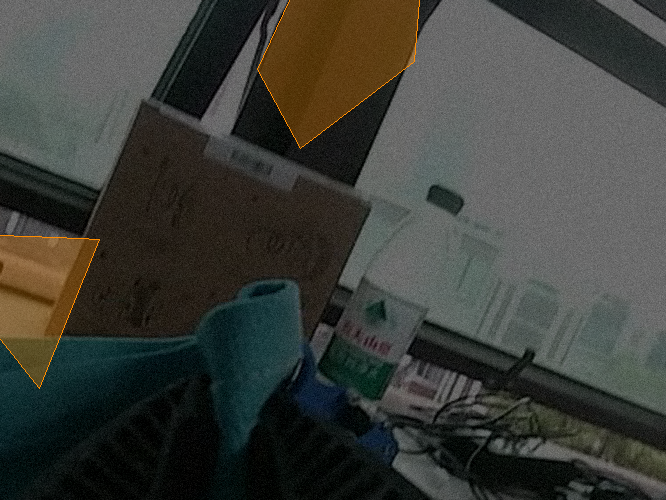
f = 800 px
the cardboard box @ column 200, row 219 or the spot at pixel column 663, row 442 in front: the cardboard box @ column 200, row 219
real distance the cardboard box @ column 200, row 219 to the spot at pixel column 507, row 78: 43.9 cm
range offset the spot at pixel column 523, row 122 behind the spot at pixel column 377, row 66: 23.4 cm
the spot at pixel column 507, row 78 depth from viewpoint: 89.4 cm
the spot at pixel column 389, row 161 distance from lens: 87.7 cm
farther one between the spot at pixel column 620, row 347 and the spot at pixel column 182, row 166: the spot at pixel column 620, row 347
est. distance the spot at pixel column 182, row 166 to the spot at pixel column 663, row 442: 79.9 cm
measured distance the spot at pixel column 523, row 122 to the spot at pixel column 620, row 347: 34.1 cm
